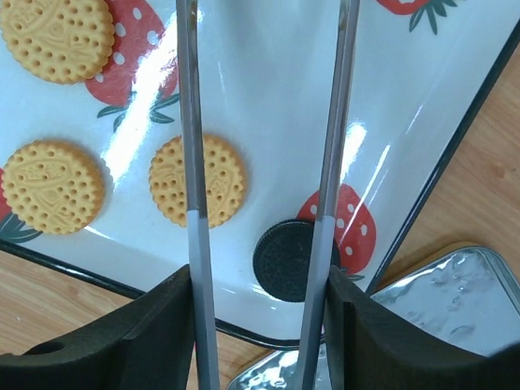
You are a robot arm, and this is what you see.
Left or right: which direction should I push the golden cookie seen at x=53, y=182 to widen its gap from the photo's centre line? left
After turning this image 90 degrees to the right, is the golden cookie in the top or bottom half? top
